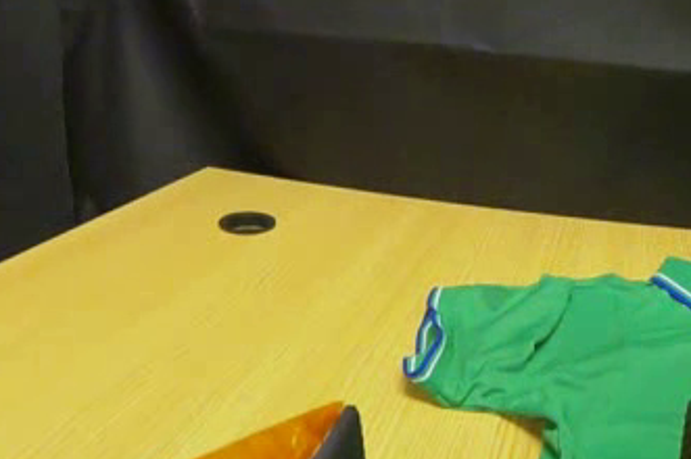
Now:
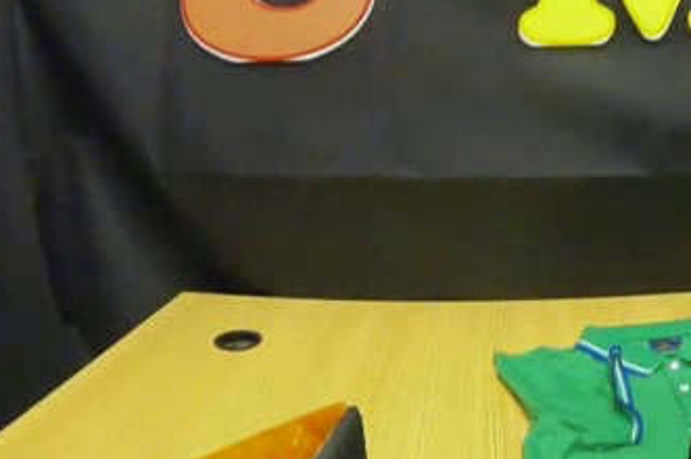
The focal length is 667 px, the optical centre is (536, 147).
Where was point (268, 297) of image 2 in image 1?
[298, 181]
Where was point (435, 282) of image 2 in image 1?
[493, 184]
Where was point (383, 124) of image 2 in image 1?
out of view
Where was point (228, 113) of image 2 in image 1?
out of view
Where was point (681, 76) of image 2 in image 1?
out of view
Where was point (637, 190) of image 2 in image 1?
out of view
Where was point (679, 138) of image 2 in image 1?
out of view
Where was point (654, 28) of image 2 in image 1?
out of view
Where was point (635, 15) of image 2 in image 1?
out of view
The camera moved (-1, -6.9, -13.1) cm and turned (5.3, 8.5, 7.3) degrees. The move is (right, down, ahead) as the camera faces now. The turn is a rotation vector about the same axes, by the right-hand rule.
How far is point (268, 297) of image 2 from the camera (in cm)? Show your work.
In image 1: (298, 181)
Lens distortion: too large to triangulate
Depth ≈ 75.8 cm
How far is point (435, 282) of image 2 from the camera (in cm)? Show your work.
In image 1: (493, 184)
Lens distortion: too large to triangulate
Depth ≈ 78.6 cm
